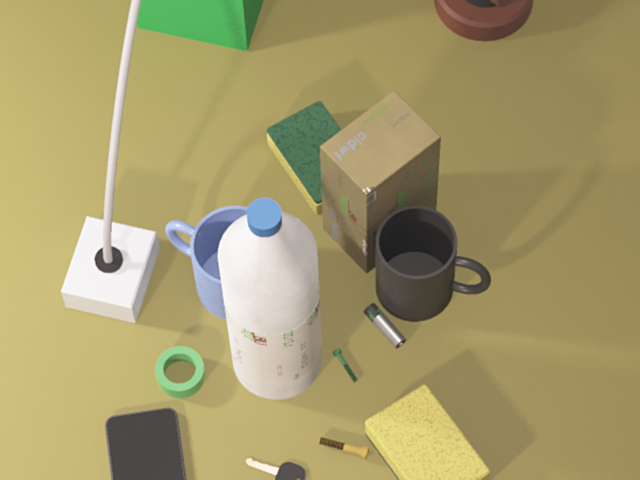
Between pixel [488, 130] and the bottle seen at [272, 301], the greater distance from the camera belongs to pixel [488, 130].
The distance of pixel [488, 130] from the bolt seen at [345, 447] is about 0.4 m.
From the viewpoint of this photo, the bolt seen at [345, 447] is 2.1 m away.
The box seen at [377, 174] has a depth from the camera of 2.0 m.
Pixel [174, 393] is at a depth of 2.1 m.
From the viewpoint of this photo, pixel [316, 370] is 2.1 m away.
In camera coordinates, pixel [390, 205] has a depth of 2.1 m.
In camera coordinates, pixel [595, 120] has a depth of 2.2 m.
